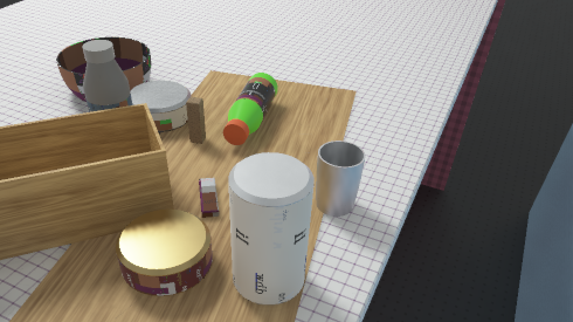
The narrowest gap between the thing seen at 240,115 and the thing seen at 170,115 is 2.2 inches.
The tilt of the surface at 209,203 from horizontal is 0°.
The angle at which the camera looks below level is 35°.
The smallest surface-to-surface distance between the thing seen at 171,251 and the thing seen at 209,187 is 1.1 inches.
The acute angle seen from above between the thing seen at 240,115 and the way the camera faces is 12°.
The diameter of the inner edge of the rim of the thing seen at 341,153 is 1.7 inches.
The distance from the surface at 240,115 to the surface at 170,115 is 3.6 inches.
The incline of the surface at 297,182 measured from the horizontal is 0°.
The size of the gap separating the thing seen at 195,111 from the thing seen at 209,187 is 3.2 inches.
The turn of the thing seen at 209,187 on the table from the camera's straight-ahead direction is 12°.
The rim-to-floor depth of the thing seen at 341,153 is 2.5 inches.
